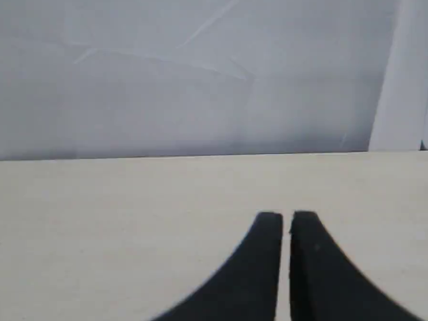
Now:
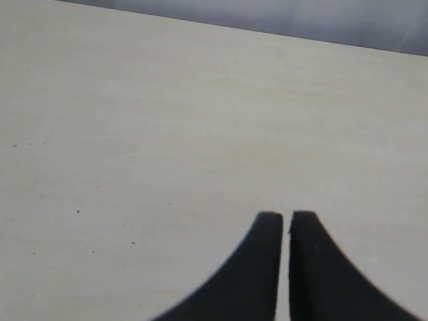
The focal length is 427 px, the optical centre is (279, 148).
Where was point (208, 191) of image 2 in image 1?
out of view
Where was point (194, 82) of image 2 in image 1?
[157, 225]
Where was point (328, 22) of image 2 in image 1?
[273, 137]
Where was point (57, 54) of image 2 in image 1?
[26, 223]
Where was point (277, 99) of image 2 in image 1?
[235, 227]
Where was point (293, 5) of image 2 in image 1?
[239, 129]
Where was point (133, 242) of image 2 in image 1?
out of view
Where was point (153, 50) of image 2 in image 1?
[116, 200]
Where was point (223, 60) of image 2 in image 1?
[181, 195]
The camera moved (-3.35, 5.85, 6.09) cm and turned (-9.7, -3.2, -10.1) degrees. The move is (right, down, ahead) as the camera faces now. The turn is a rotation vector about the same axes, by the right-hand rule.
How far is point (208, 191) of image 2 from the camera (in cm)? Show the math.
Match in image 1: out of view, so can't triangulate
Depth ≈ 36.8 cm
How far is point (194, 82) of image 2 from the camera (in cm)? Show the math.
Match in image 1: (157, 225)
Lens distortion: small
Without the rotation = (157, 225) rotated by (9.7, 3.2, 10.1) degrees = (179, 132)
Shift in y = 132 − 82 = 50 px
Pixels from centre = 132 − 148 = -16 px
Depth = (focal length × move down − pixels from centre × move ahead) / shift = (427 × 5.85 − (-16) × 6.09) / 50 = (2497.95 − (-97.44)) / 50 = 2595.39 / 50 = 51.9 cm
